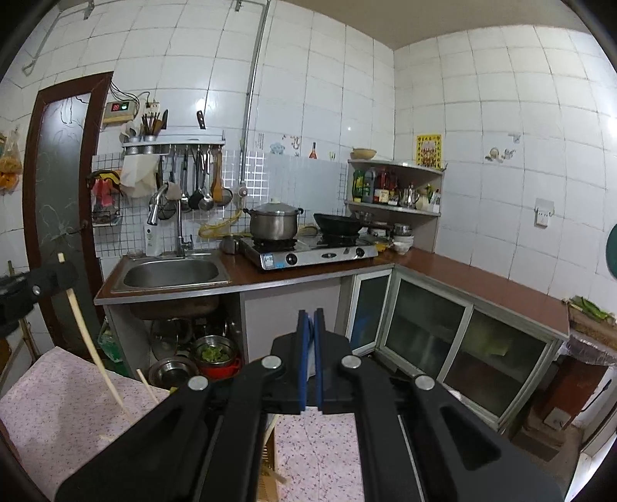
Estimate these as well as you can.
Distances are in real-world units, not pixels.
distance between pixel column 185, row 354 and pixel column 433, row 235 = 189 cm
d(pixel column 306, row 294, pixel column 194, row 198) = 77 cm
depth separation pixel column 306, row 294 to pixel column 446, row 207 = 40 cm
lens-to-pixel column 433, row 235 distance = 168 cm
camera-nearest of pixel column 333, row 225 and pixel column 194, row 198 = pixel column 194, row 198
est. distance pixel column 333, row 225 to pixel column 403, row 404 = 130 cm
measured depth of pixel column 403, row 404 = 6 cm
